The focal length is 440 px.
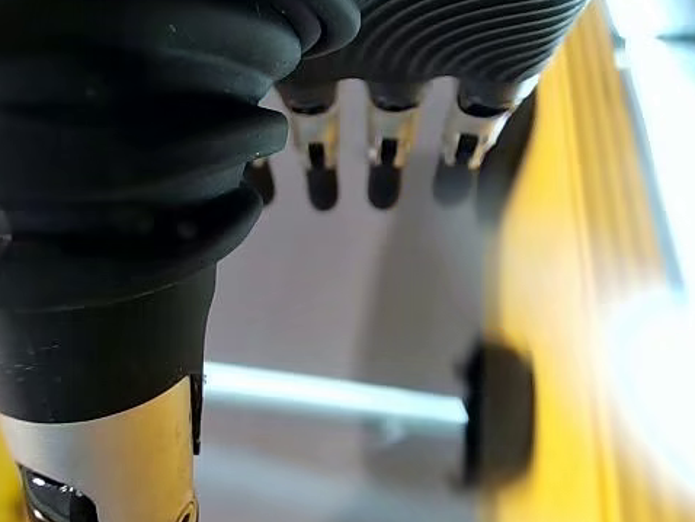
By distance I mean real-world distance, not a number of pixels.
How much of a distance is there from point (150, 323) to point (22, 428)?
1.14 inches

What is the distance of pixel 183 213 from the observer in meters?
0.064

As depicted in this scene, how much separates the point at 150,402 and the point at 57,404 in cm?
1.4

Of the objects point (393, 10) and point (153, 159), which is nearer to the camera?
point (153, 159)

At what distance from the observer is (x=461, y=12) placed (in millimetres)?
79

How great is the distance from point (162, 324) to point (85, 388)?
1.6cm

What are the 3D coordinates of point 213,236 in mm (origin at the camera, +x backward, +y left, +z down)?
(-67, 21, -4)

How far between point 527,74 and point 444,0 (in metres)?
0.038

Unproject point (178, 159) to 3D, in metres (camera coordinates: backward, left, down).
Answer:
(-0.056, 0.022, -0.013)

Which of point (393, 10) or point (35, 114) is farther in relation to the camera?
point (393, 10)

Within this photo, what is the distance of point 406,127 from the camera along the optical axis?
152 mm

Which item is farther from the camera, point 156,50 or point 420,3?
point 420,3

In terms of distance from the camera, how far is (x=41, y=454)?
74mm

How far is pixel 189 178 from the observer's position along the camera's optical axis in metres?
0.059

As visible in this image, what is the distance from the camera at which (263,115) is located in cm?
6.9

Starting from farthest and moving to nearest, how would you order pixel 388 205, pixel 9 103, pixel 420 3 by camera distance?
pixel 388 205
pixel 420 3
pixel 9 103

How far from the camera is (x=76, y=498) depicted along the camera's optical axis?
0.258ft

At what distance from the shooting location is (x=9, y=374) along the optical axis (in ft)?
0.216

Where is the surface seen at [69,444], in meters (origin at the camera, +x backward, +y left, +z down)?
(-0.074, 0.048, 0.032)

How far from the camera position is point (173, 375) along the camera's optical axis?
0.078m

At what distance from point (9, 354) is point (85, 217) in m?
0.027

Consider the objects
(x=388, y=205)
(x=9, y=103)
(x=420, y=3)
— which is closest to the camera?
(x=9, y=103)
